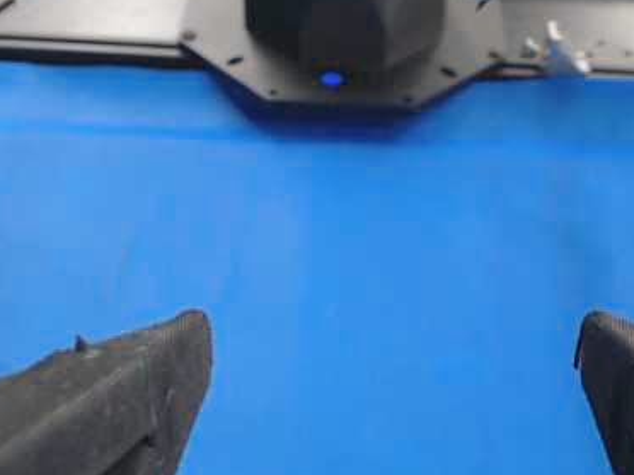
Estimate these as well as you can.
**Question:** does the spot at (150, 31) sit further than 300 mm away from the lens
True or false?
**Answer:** True

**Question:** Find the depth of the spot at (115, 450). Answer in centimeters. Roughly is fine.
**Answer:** ~13 cm

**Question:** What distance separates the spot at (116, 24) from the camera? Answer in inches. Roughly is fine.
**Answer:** ~28 in

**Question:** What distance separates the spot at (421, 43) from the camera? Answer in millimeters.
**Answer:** ~660 mm

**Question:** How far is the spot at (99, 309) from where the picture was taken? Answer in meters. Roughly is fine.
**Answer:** ~0.53 m

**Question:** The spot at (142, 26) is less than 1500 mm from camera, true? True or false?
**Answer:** True

